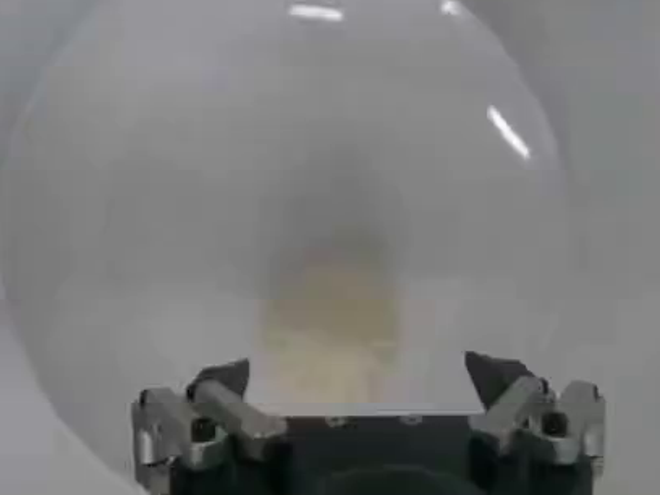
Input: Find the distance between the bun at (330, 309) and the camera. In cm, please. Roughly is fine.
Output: Somewhere near 31 cm.
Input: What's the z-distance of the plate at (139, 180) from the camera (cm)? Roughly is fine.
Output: I'd say 28 cm.
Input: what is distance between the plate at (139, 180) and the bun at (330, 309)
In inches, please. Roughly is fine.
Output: About 5 in.
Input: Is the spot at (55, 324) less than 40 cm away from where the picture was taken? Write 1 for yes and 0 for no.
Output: 1
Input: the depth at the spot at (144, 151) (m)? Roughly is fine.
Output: 0.28 m from the camera.
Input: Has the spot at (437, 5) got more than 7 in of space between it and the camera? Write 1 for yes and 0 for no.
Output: 1
